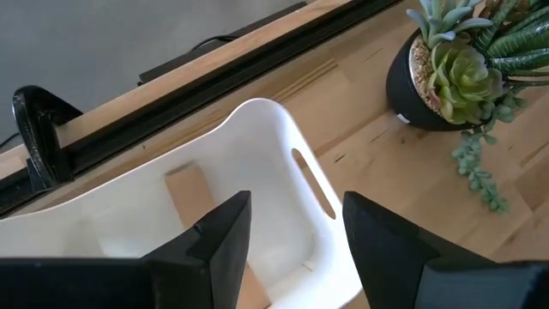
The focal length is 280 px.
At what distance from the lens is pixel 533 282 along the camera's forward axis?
0.121ft

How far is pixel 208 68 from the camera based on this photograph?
0.24 m

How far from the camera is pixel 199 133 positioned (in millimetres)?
247

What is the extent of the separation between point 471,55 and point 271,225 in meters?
0.21

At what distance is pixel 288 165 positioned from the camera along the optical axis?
8.77 inches

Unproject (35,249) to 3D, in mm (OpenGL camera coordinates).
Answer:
(-151, -58, -173)

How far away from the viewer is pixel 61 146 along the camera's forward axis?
0.688 ft

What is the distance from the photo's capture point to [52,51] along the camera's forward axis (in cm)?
109.9

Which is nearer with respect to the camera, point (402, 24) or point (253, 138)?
point (253, 138)

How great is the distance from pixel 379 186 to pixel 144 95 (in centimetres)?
23.1

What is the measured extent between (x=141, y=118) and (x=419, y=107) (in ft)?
0.77

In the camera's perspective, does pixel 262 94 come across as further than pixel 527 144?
No

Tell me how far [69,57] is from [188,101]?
3.952 ft

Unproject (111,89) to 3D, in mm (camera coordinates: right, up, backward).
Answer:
(-667, 272, -1114)

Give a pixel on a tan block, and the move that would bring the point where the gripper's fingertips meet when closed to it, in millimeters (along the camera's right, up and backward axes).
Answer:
[193, 193], offset (-77, -10, -114)

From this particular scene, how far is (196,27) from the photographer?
4.031 ft

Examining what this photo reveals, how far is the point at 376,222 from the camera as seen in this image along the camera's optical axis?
79 mm
